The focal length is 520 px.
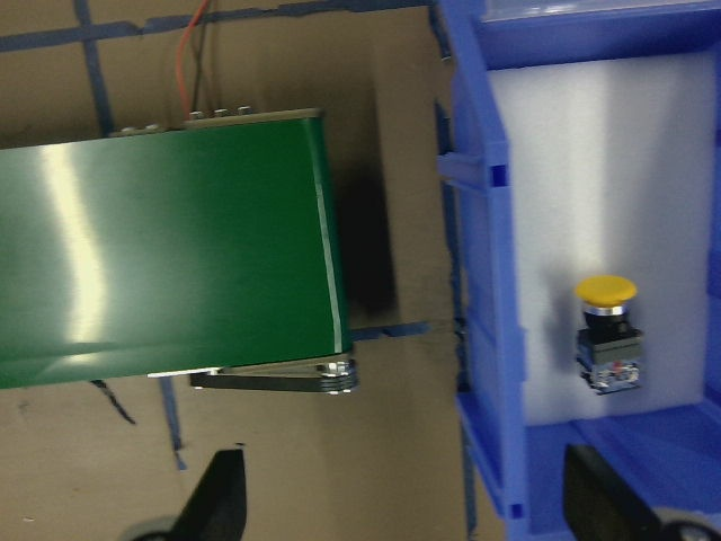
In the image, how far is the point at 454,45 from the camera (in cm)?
28.5

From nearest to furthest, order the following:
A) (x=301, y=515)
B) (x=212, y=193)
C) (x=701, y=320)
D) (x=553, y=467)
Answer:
1. (x=212, y=193)
2. (x=553, y=467)
3. (x=701, y=320)
4. (x=301, y=515)

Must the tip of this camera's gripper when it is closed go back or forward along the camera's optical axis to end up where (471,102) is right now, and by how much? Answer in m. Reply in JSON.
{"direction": "forward", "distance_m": 0.105}

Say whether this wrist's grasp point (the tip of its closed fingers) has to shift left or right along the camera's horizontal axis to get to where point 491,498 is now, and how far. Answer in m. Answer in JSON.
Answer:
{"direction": "right", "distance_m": 0.068}

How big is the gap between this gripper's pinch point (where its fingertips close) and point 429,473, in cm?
31.6

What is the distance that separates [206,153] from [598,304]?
0.892 feet

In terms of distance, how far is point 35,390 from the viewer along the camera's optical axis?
1.375 ft

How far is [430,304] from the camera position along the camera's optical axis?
16.27 inches

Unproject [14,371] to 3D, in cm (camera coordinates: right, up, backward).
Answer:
(-22.6, -6.5, -33.8)

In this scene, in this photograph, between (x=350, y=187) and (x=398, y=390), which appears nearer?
(x=350, y=187)

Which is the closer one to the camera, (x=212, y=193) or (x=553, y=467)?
(x=212, y=193)

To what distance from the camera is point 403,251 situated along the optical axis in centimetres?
40.2

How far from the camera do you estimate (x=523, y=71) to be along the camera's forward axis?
342 mm

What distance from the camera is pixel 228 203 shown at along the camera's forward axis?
32.0 centimetres

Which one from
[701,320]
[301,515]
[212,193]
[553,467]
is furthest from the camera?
[301,515]

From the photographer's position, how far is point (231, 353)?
1.116ft

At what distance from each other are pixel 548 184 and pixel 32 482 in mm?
476

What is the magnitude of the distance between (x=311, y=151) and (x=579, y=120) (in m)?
0.182

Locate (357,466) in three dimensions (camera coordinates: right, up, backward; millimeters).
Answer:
(-4, -166, -446)

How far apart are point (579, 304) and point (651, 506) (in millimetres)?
137

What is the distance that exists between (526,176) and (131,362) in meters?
0.290

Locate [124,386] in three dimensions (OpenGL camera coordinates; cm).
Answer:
(-19.2, -9.3, -42.1)

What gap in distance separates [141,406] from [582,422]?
0.350 meters

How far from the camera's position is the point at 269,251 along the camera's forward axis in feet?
1.077

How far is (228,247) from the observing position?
327 millimetres

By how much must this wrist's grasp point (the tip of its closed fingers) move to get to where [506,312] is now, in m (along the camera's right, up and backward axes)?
(0.062, 0.036, -0.109)

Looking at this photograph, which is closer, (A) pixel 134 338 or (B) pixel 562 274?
(A) pixel 134 338
